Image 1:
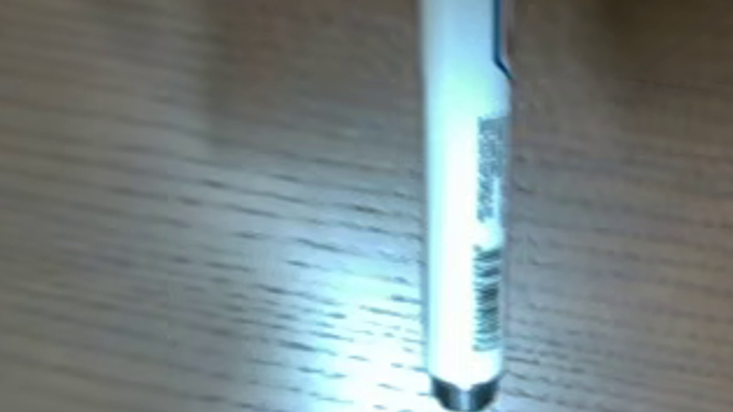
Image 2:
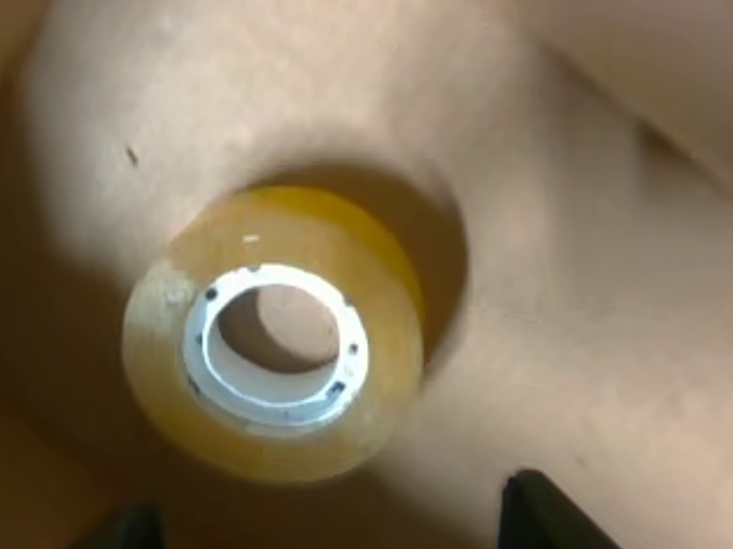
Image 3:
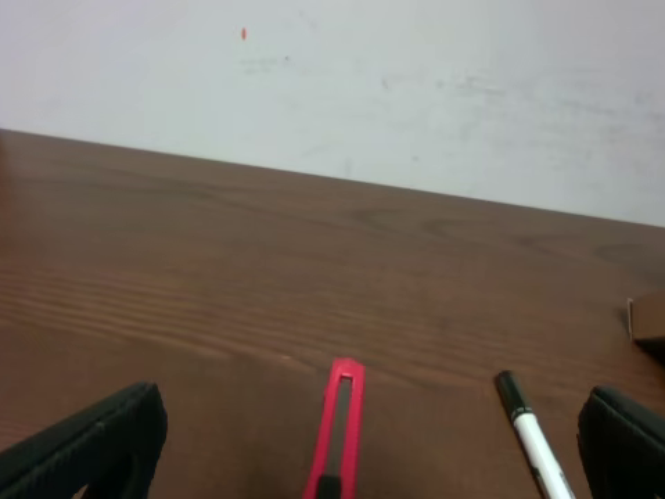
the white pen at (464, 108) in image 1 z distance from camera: 0.123 m
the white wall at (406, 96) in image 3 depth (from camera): 0.562 m
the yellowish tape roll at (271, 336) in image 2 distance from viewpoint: 0.156 m
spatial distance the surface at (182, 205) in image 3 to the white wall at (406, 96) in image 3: 0.303 m
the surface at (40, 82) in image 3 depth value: 0.639 m
